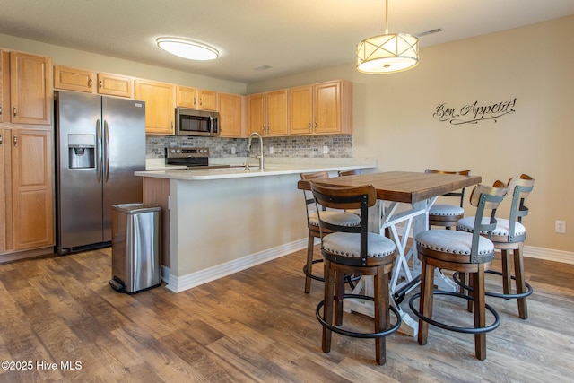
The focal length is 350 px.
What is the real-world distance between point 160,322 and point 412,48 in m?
2.40

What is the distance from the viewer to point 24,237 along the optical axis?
3.53 metres

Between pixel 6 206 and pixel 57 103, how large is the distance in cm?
115

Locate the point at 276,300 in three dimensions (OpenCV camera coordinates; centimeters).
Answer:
(-8, 80, 255)

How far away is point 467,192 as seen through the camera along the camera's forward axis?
159 inches

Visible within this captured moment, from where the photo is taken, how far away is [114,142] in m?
3.96

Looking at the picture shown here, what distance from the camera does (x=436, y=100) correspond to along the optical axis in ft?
13.7

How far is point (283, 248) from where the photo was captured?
371 cm

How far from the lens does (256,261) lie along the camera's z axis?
3.37 m

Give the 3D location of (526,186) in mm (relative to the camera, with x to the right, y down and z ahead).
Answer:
(1462, -33, 2105)

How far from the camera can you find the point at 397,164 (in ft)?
14.9

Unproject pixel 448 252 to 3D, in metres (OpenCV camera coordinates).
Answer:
(0.83, 0.31, 1.77)

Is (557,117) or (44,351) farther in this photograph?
(557,117)

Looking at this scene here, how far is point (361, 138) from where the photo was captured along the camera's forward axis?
16.0 feet

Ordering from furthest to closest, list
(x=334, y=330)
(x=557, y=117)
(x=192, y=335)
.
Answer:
(x=557, y=117)
(x=192, y=335)
(x=334, y=330)

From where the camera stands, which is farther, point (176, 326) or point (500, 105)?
point (500, 105)

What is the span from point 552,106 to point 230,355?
375cm

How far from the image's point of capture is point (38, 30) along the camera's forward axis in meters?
3.62

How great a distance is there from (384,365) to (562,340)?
1118 mm

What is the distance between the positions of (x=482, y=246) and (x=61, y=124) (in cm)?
396

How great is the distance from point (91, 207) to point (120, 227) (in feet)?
4.67

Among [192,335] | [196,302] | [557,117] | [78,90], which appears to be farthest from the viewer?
[78,90]

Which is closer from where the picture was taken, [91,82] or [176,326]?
[176,326]
